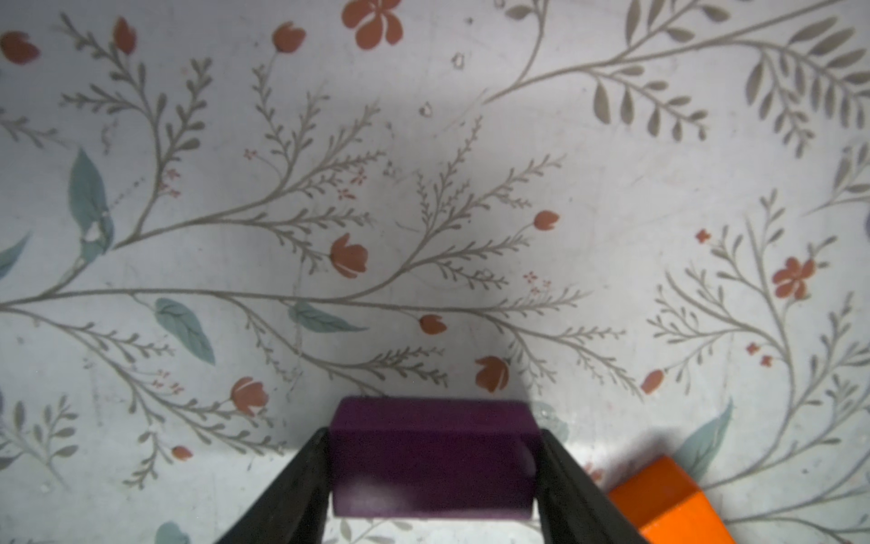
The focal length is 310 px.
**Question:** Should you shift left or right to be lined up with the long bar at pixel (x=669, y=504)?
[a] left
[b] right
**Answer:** b

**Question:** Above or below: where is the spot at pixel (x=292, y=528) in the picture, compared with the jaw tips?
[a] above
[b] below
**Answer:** b

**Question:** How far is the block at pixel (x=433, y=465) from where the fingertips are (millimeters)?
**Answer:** 10 millimeters

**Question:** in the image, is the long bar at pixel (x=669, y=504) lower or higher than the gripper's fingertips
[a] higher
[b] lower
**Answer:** b

